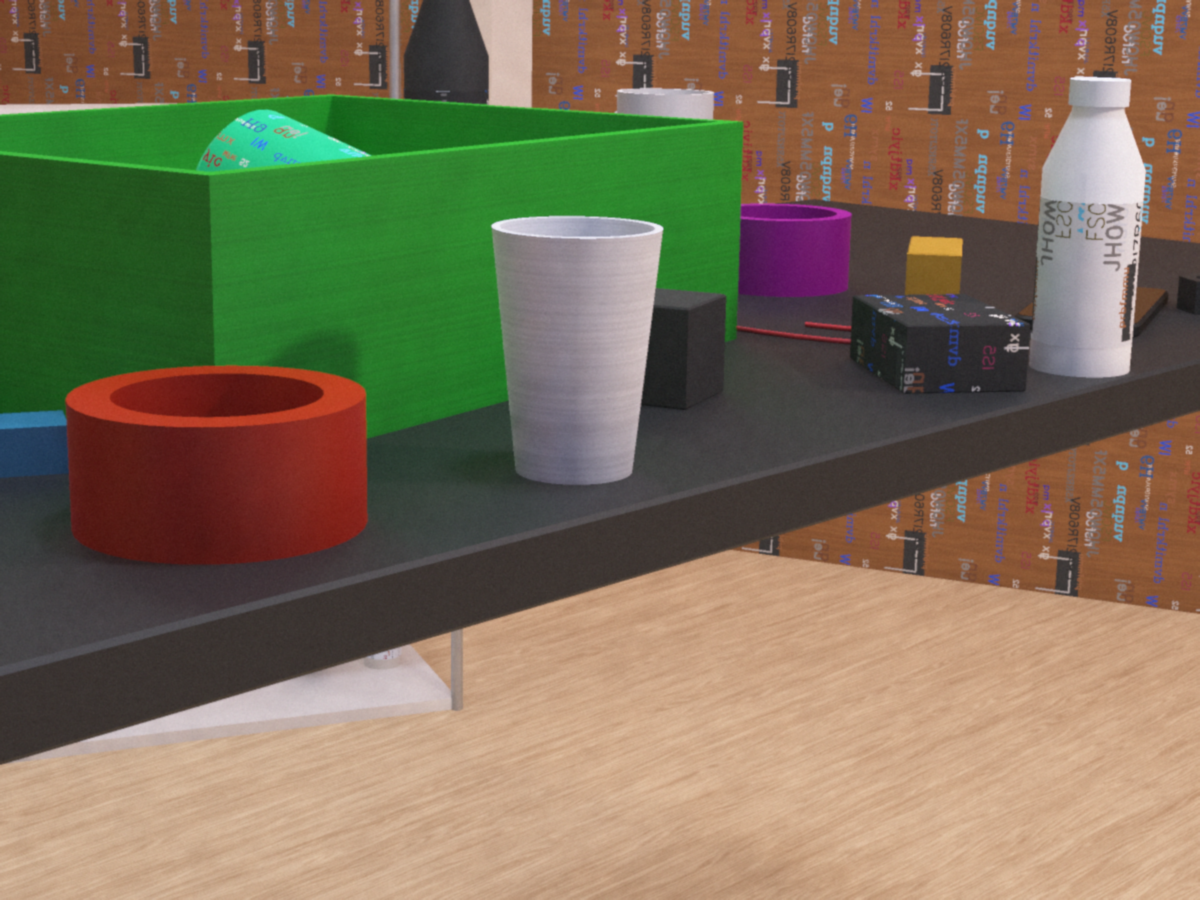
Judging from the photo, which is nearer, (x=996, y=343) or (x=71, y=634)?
(x=71, y=634)

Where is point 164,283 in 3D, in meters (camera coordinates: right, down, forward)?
(-0.172, -0.066, 0.788)

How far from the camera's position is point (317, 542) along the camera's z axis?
0.695m

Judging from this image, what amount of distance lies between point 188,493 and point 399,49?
2249 mm

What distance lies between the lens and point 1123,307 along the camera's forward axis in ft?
3.342

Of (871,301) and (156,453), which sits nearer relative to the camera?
(156,453)

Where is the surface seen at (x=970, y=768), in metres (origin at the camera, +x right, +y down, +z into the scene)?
(0.485, 0.417, 2.606)

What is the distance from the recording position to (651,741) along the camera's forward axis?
105.46 inches

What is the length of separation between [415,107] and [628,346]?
466mm

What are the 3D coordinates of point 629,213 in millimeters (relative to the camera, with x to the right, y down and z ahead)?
(15, -119, 1005)

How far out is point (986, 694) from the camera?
9.435ft

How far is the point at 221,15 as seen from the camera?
3.765m

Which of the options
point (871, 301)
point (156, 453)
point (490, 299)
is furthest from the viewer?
point (871, 301)

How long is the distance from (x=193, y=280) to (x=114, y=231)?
4.7cm

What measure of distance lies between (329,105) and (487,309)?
0.367m

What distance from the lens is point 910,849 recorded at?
236.2cm

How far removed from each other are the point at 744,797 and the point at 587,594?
0.849 meters

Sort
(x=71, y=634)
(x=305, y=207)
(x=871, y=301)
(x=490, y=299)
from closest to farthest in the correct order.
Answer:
(x=71, y=634) → (x=305, y=207) → (x=490, y=299) → (x=871, y=301)

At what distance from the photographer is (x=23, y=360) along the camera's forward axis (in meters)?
0.846

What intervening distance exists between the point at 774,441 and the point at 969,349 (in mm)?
153

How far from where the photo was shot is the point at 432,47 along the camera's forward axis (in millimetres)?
1377

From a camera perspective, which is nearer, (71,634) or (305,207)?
(71,634)

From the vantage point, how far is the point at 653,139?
1.013m
